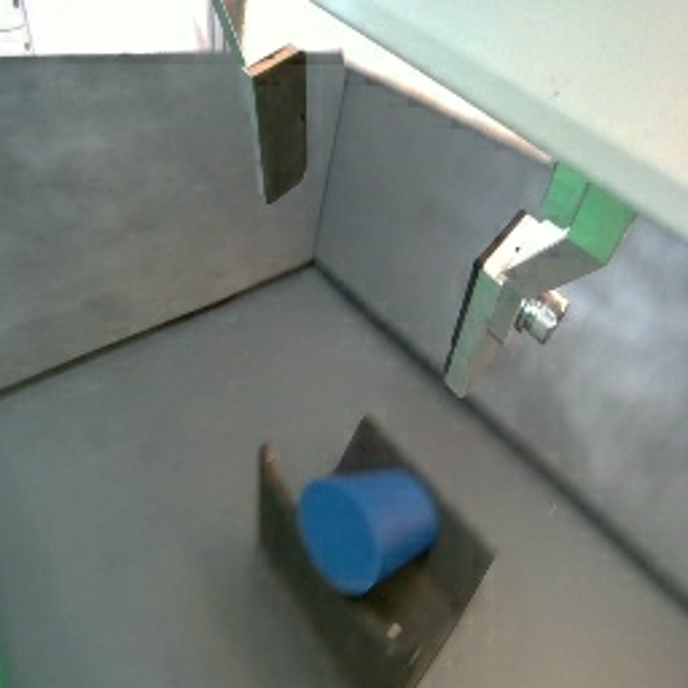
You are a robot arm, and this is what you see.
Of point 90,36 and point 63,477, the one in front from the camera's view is point 63,477.
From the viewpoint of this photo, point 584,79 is 60mm away.
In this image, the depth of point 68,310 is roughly 372mm.
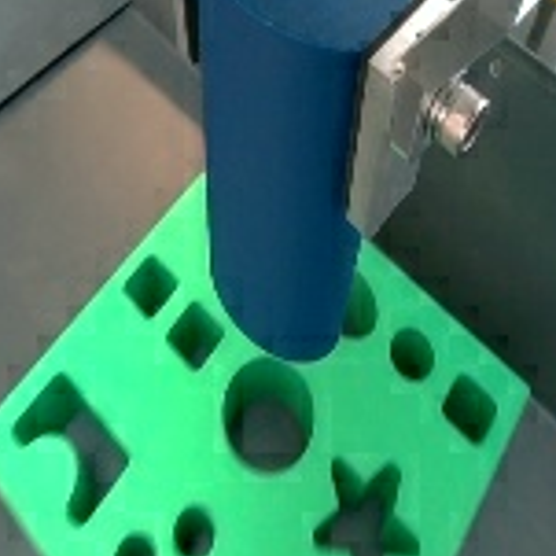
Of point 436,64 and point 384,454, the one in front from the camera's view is point 436,64.
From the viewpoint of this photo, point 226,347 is 348mm away.
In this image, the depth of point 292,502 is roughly 316mm.
